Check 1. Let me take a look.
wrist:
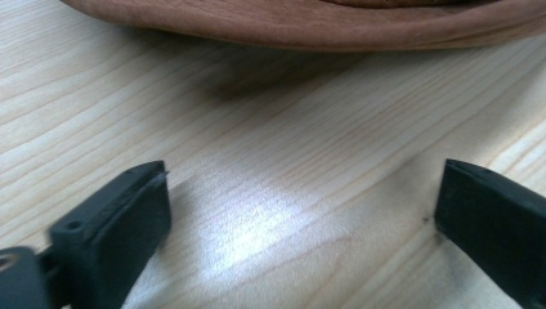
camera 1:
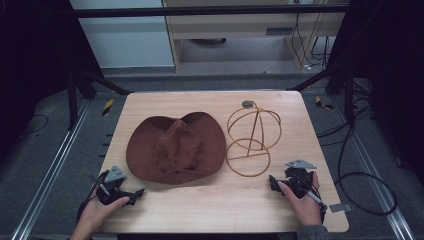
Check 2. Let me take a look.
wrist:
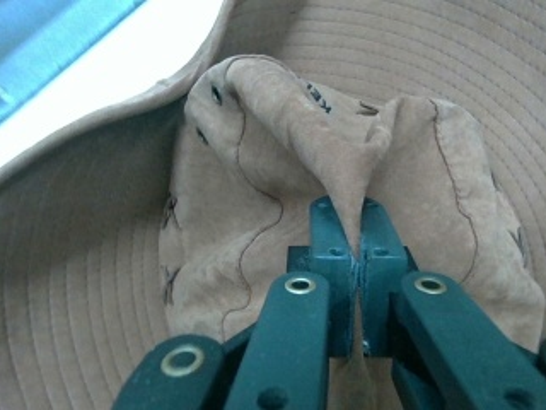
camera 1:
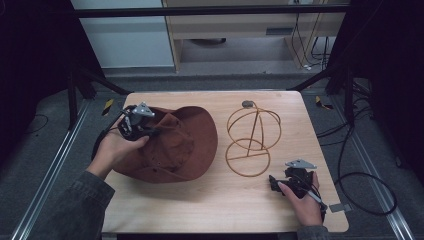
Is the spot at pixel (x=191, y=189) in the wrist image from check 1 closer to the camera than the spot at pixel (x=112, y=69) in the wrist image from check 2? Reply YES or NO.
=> YES
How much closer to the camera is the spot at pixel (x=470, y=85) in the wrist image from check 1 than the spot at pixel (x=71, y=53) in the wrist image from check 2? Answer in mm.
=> 1153
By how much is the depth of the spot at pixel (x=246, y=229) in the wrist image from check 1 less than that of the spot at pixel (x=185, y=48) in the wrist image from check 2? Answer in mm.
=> 272
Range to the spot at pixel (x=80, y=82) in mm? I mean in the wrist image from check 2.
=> 382
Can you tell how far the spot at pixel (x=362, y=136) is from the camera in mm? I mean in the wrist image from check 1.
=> 117
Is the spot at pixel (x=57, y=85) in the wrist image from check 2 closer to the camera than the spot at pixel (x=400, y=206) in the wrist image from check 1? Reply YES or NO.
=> NO
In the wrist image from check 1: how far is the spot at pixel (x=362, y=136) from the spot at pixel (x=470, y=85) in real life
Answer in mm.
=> 58
